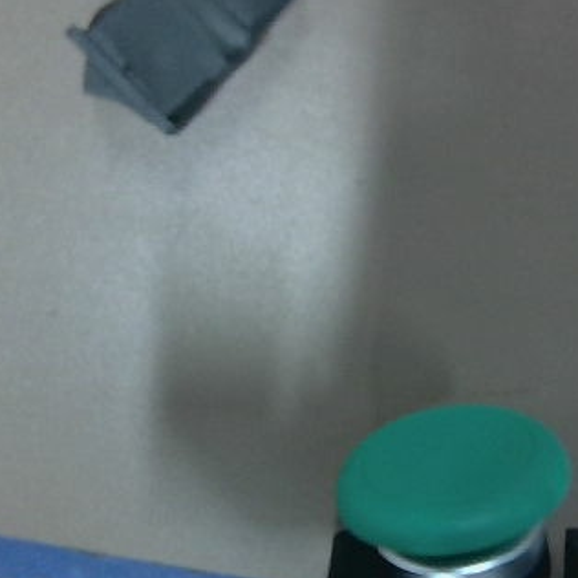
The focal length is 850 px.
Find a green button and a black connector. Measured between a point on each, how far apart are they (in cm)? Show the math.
Green button: at (456, 480), depth ≈ 13.7 cm
Black connector: at (191, 17), depth ≈ 13.2 cm
Gap across the image ≈ 8.4 cm
Depth gap = 13.7 - 13.2 = 0.5 cm
Total distance = √(gap across the image² + depth gap²) = √(8.4² + 0.5²) = 8.4 cm
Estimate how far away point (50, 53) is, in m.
0.15
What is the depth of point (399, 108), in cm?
15.1
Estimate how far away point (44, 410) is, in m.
0.16
